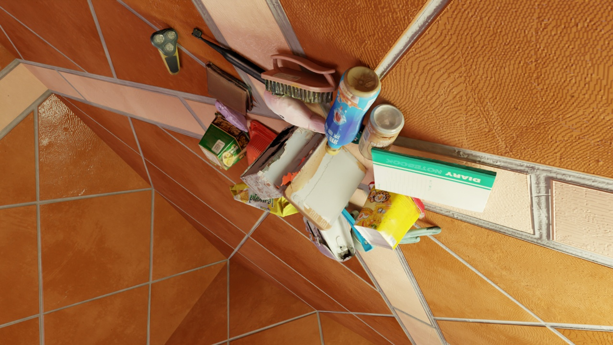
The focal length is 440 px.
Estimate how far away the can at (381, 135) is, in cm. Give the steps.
Edge pixels: (393, 105), (367, 158)
Real size ≈ 10.5 cm
Size in pixels = sqrt((393 - 367)^2 + (158 - 105)^2) = 59 px
Distance from the camera = focal length * real size / size in pixels = 440 * 10.5 / 59 = 78.3 cm
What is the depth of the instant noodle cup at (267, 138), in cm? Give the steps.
Edge pixels: (248, 128), (296, 128)
Real size ≈ 12.7 cm
Size in pixels = 296 - 248 = 48 px
Distance from the camera = focal length * real size / size in pixels = 440 * 12.7 / 48 = 116.4 cm
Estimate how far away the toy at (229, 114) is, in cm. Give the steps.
Edge pixels: (215, 106), (247, 125)
Real size ≈ 9.6 cm
Size in pixels = sqrt((247 - 215)^2 + (125 - 106)^2) = 37 px
Distance from the camera = focal length * real size / size in pixels = 440 * 9.6 / 37 = 114.2 cm
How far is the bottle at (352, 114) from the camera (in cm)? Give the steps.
Edge pixels: (371, 69), (328, 151)
Real size ≈ 16.4 cm
Size in pixels = sqrt((371 - 328)^2 + (151 - 69)^2) = 93 px
Distance from the camera = focal length * real size / size in pixels = 440 * 16.4 / 93 = 77.6 cm
